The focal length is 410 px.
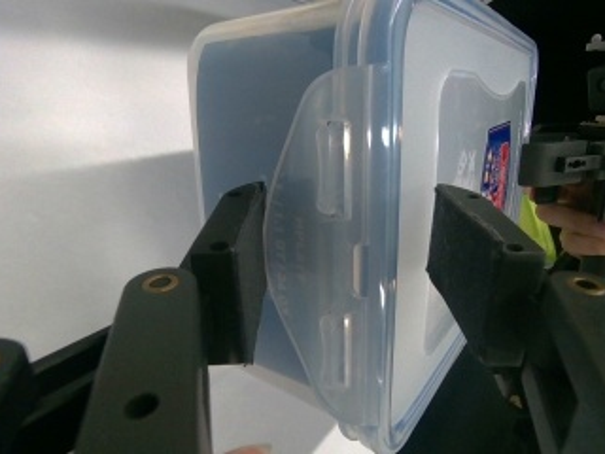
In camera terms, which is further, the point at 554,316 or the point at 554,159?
the point at 554,159

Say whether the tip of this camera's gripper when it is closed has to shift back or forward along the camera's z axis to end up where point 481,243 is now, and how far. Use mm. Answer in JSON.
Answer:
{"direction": "back", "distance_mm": 23}

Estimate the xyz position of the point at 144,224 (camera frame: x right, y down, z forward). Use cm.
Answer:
(-5.7, -0.1, 15.2)

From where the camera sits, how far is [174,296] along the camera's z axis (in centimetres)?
7.3

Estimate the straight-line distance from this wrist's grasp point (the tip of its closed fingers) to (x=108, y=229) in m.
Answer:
0.084

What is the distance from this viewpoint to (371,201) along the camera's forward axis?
3.73 inches

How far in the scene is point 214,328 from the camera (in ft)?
0.277

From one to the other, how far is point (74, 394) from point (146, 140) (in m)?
0.117

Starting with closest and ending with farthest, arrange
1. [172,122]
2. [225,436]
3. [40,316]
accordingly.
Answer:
[40,316]
[225,436]
[172,122]

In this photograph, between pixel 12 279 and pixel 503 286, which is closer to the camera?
pixel 503 286

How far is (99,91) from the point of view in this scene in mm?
156

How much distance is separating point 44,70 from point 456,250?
14.6 centimetres

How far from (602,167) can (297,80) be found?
0.205 m

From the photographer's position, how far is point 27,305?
0.390 ft

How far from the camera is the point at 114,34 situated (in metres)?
0.168

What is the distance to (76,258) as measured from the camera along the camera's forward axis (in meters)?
0.132

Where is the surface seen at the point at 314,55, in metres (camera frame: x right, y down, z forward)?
(0.003, -0.042, 0.101)

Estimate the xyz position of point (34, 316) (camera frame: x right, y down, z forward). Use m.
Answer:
(-0.075, 0.025, 0.119)

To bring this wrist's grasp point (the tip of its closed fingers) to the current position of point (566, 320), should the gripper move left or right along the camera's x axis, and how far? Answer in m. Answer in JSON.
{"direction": "right", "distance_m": 0.031}

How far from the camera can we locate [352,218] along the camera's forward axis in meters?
0.096

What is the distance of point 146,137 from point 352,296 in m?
0.111

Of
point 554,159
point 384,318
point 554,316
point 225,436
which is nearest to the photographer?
point 554,316

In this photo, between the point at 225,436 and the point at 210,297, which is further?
the point at 225,436

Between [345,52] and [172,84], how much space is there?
0.112 m

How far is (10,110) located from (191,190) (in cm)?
6.4

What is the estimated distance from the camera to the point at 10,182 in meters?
0.126

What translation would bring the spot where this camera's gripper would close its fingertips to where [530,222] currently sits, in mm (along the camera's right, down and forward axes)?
(210, 0, 277)
